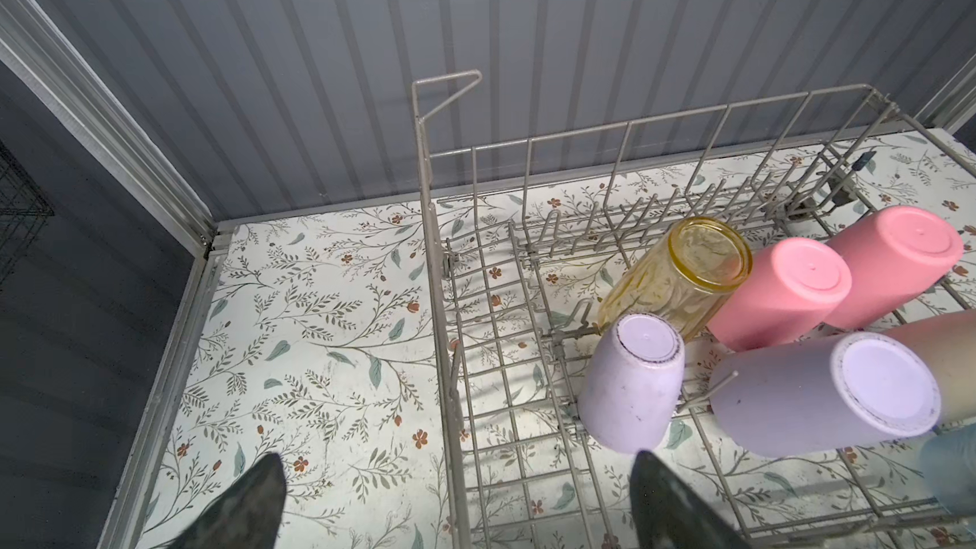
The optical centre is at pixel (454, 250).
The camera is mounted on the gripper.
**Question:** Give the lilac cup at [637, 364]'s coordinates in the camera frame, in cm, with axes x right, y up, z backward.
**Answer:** (13.3, -7.6, -28.4)

